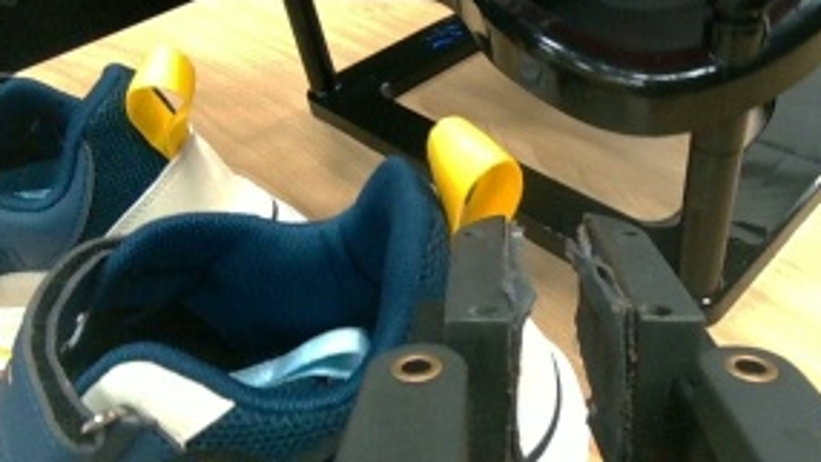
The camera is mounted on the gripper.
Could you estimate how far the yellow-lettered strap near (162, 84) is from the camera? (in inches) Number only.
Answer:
8
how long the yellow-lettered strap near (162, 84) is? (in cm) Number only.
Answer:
3
